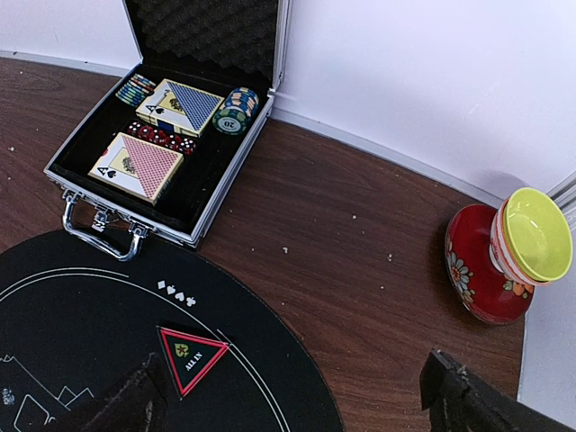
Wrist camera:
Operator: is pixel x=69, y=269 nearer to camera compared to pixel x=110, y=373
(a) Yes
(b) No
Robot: b
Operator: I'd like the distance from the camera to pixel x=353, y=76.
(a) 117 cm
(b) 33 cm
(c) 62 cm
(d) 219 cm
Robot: b
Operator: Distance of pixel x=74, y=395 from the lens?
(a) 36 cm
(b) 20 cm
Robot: b
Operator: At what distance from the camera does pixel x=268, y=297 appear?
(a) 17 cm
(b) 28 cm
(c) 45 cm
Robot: b
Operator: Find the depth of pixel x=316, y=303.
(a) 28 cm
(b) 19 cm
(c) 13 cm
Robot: a
